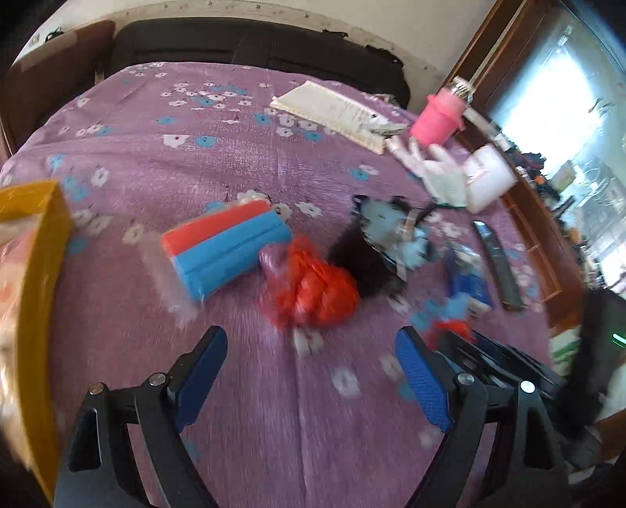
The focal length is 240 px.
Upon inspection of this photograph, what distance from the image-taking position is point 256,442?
104 mm

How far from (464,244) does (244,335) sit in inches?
11.28

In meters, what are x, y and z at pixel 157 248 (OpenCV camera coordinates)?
(-0.107, -0.010, 0.142)

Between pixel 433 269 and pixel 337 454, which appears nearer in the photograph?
pixel 337 454

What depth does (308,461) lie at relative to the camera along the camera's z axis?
0.347 feet

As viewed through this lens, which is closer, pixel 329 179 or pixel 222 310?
pixel 222 310

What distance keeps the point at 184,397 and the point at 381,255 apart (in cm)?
12.3

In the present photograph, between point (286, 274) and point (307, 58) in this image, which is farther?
point (307, 58)

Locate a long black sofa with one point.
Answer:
[250,42]

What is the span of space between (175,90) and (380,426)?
48.9 cm

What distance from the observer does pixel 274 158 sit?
231mm

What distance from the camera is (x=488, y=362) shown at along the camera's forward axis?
0.115 m

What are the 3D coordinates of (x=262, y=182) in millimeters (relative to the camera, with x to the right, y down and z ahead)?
(-45, -72, 206)

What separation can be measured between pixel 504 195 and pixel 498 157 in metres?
0.721

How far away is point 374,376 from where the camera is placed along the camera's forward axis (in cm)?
14.9

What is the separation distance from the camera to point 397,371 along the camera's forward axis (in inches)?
6.17

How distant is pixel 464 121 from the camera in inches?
37.16

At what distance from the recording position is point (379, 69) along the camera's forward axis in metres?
1.022
